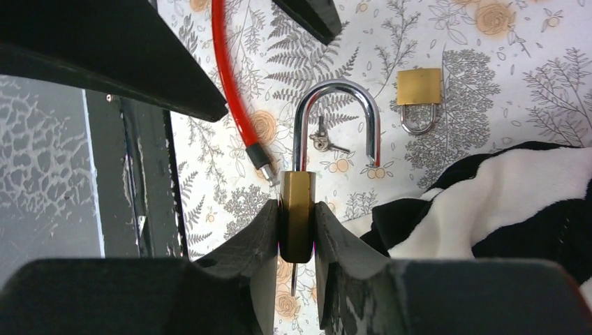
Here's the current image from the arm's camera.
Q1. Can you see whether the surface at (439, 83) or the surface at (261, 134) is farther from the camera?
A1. the surface at (261, 134)

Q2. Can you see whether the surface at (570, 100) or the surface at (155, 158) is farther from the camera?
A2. the surface at (155, 158)

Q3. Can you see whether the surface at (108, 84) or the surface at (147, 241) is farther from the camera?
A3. the surface at (147, 241)

